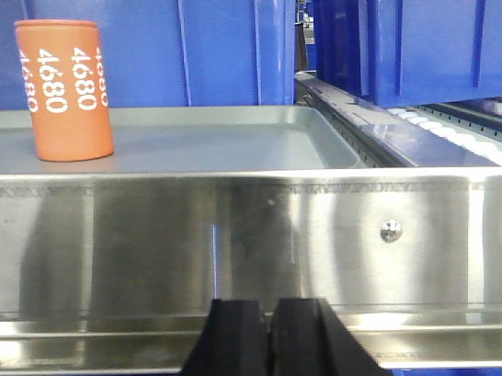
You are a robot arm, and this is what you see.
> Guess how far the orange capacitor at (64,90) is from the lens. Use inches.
10.8 inches
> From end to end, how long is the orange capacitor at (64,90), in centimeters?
8.3 centimeters
